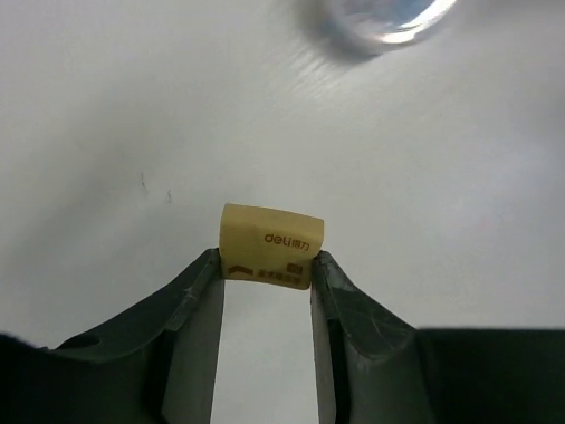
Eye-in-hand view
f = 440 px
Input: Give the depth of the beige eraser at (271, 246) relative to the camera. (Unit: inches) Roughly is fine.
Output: 5 inches.
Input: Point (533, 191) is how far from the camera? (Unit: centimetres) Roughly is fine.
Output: 26 centimetres.
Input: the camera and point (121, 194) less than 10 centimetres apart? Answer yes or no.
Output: No.
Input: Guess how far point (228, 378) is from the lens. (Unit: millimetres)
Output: 277 millimetres.
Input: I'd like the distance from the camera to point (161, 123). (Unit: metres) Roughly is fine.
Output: 0.23 metres.
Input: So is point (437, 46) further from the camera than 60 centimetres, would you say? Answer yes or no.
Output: No.
